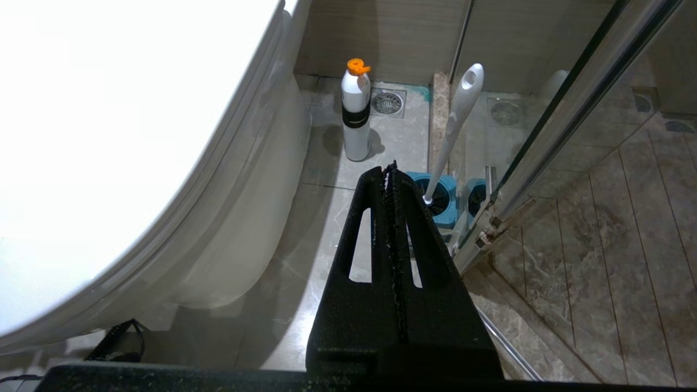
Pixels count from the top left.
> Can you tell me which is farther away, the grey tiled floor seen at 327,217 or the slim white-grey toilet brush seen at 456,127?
Depth comparison of the grey tiled floor seen at 327,217 and the slim white-grey toilet brush seen at 456,127: the farther is the grey tiled floor.
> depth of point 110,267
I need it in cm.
In camera coordinates, point 110,267 has a depth of 28.5cm.
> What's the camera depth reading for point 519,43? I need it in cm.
Looking through the camera, point 519,43 is about 75.4cm away.
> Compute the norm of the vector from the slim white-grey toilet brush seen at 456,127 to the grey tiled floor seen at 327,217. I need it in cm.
The distance separating the slim white-grey toilet brush seen at 456,127 and the grey tiled floor seen at 327,217 is roughly 40.3cm.
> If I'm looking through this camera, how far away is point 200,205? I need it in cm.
From the viewpoint of this photo, point 200,205 is 35.8cm away.
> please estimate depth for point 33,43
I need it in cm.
The distance from the camera to point 33,43 is 39.3cm.
